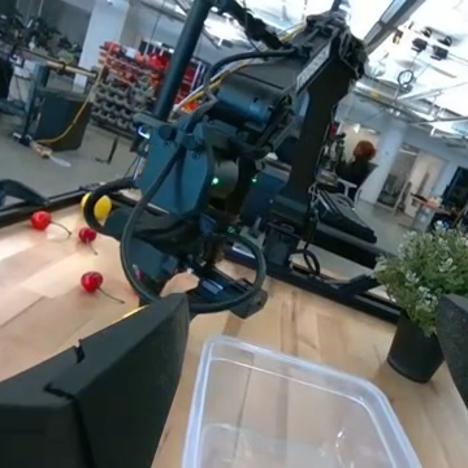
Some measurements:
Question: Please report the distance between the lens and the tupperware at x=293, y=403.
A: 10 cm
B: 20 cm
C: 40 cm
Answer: C

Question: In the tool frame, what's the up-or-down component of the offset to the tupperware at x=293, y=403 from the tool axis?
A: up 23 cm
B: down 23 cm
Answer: B

